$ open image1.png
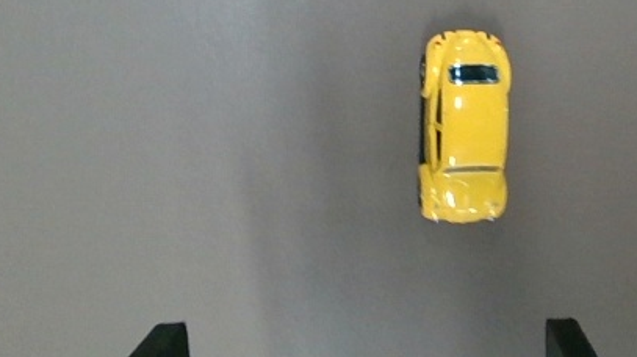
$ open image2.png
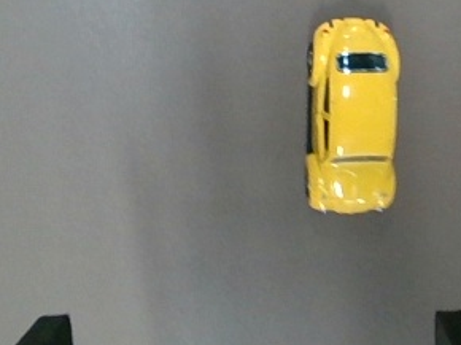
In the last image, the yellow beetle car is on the right.
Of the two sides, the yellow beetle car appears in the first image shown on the right.
